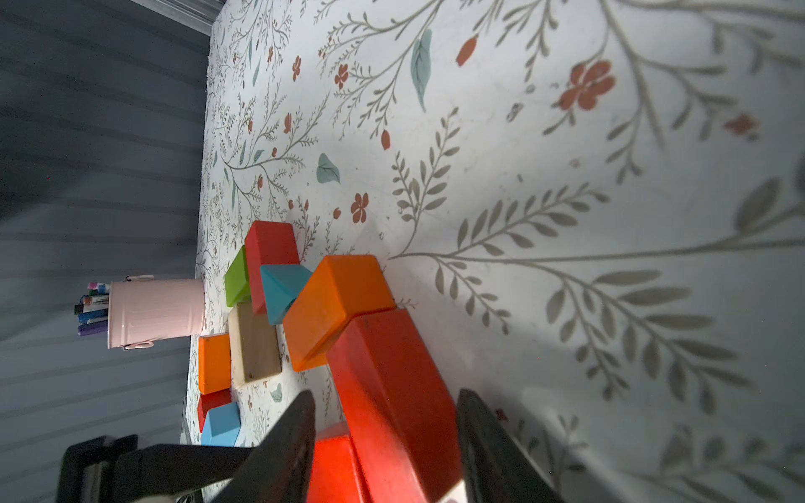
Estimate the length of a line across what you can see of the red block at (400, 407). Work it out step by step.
Physical size: about 4.0 cm
Edges: (349, 424), (448, 392)
Size in the image = sqrt((448 - 349)^2 + (424 - 392)^2) = 104 px
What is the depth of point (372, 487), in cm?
9.9
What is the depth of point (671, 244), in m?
0.07
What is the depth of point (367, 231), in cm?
15.1
